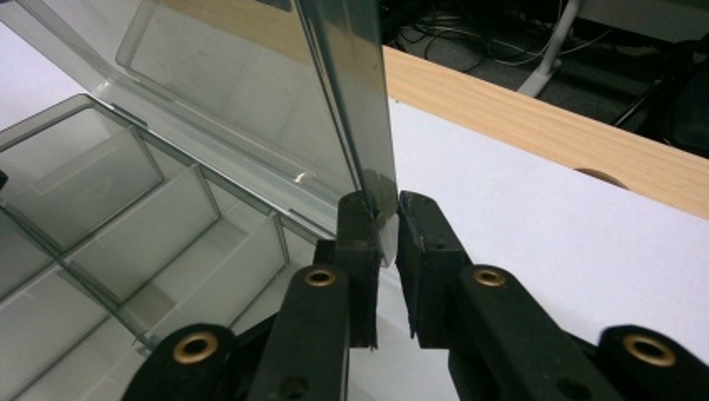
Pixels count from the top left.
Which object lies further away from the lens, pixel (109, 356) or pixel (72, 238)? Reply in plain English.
The farther one is pixel (72, 238).

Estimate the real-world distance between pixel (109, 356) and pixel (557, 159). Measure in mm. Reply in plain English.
approx 289 millimeters

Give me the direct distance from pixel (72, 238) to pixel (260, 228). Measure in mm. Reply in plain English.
roughly 109 millimeters

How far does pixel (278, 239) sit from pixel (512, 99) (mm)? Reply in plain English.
~246 millimeters

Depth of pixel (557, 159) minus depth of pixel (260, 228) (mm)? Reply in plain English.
114 millimeters.

